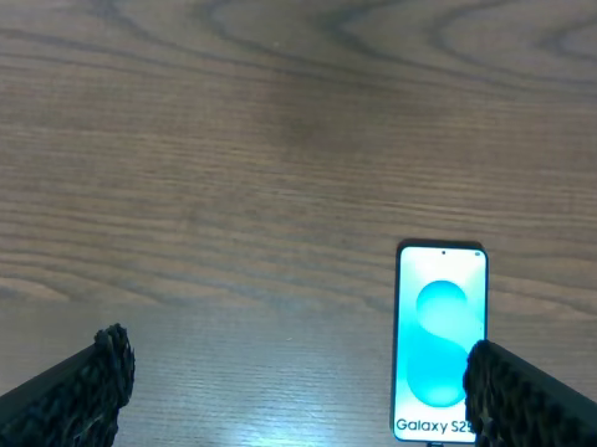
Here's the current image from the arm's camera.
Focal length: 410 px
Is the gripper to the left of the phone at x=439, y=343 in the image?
Yes.
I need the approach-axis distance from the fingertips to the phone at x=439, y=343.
0.180 m.
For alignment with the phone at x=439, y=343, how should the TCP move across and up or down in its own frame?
Right: 0.114 m and down: 0.158 m.
